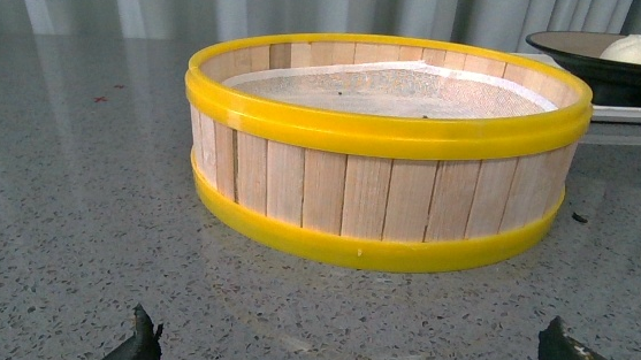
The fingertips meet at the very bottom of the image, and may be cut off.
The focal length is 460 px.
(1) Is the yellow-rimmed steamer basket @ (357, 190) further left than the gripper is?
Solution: No
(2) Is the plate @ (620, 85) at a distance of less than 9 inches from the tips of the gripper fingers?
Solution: No
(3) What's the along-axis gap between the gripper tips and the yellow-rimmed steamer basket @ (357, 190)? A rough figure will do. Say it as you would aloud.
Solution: Four inches
